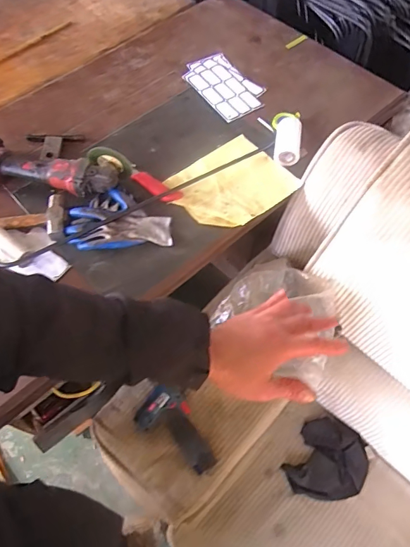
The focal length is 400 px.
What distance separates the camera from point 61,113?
3.315 ft

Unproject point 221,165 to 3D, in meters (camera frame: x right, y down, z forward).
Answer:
(0.037, -0.252, 0.944)

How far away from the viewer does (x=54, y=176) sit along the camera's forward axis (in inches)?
33.28

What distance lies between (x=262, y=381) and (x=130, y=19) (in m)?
1.217

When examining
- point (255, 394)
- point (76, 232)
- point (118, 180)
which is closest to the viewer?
point (255, 394)

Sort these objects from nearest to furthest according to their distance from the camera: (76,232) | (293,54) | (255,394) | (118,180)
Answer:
(255,394) → (76,232) → (118,180) → (293,54)

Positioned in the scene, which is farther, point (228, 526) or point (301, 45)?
point (301, 45)

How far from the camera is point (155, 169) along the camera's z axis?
96.5 centimetres

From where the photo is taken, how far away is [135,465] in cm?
84.0

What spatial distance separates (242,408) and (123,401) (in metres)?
0.264

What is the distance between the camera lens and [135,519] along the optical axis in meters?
1.239

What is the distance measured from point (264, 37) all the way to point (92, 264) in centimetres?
86.6

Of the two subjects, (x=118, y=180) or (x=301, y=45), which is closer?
(x=118, y=180)

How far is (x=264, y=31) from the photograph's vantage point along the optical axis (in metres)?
1.198

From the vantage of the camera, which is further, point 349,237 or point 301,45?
point 301,45

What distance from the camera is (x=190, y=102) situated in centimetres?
105.6

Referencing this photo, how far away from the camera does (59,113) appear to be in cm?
100.8

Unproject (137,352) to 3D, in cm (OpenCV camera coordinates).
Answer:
(-7.4, 8.6, 43.7)

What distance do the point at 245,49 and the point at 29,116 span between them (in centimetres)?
63.5

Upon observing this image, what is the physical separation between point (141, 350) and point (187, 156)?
65.6 cm

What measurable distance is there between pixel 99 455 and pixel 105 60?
48.30 inches

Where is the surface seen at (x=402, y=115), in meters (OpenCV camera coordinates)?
(0.554, -0.446, 1.190)

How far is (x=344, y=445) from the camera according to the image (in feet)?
3.302
